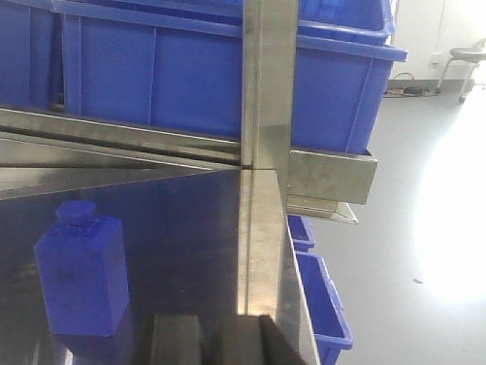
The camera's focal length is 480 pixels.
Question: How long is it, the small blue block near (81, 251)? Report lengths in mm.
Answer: 89

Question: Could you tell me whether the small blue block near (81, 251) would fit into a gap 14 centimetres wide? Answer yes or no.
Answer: Yes

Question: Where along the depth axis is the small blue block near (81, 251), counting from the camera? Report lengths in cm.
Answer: 29.4

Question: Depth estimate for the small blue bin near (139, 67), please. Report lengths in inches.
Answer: 25.7

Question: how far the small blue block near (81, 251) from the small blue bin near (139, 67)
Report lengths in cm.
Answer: 42.3

